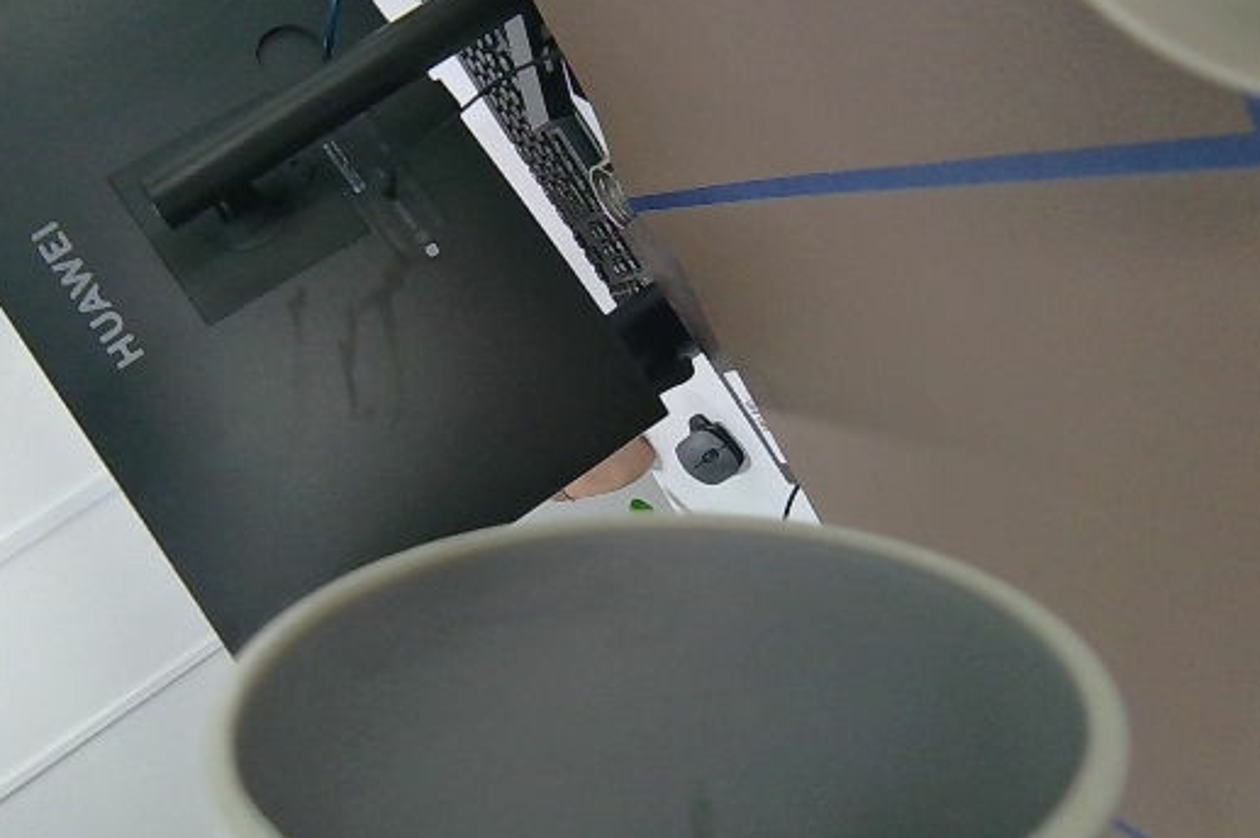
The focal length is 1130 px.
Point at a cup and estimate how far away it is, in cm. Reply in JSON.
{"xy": [649, 756], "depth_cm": 14.5}
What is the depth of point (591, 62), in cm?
60.4
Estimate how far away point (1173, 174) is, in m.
0.320
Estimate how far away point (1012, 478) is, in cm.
49.6
